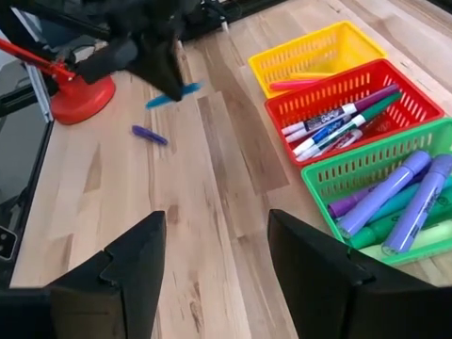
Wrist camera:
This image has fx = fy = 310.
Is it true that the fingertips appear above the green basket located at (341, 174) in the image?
no
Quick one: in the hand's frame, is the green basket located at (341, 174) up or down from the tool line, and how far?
62 mm down
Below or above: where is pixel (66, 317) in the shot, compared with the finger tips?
below
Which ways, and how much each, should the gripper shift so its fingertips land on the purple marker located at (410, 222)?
182 mm to the right, 82 mm down, 136 mm forward
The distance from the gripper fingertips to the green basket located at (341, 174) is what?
256 mm
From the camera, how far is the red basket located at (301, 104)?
393 mm
